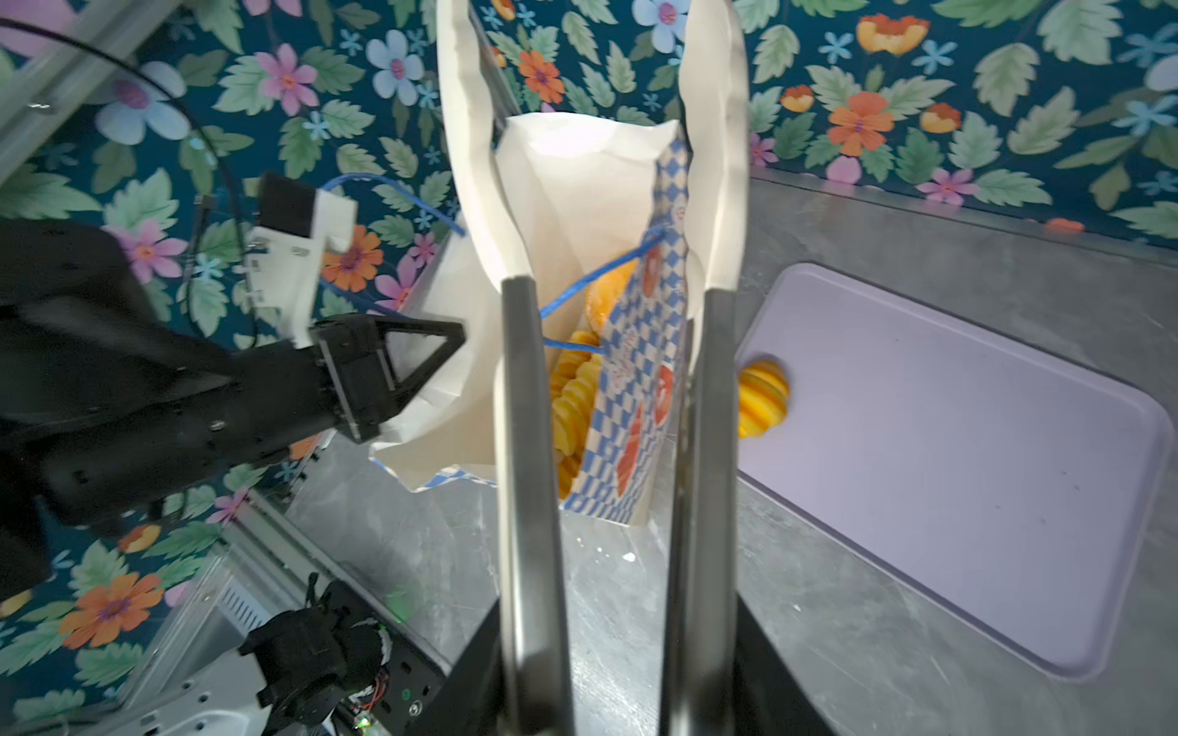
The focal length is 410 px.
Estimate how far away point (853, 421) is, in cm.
46.2
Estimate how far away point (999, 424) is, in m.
0.428
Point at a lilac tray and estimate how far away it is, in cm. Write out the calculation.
Location: (971, 458)
Endpoints: (895, 576), (991, 332)
Size in pixels = √((991 - 895)² + (576 - 332)²) = 262 px
Real size ≈ 27.3 cm
Distance = focal length · real size / size in pixels = 410 · 27.3 / 262 = 42.7 cm
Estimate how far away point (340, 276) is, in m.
0.639
